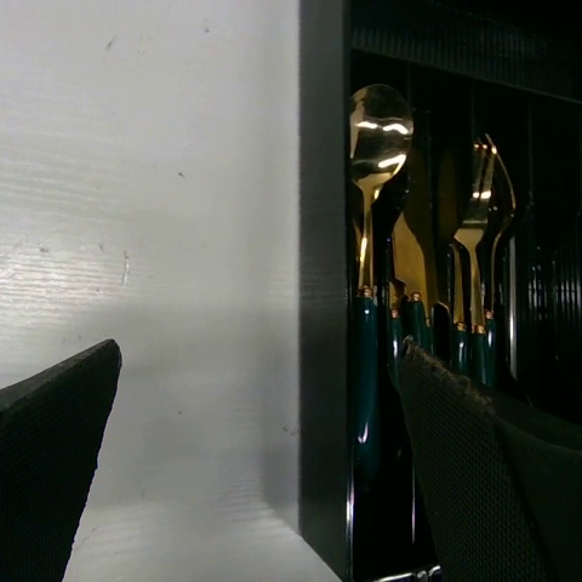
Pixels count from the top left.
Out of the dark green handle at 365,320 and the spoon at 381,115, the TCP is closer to the dark green handle.
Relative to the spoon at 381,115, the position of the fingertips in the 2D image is lower.
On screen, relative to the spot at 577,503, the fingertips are higher.
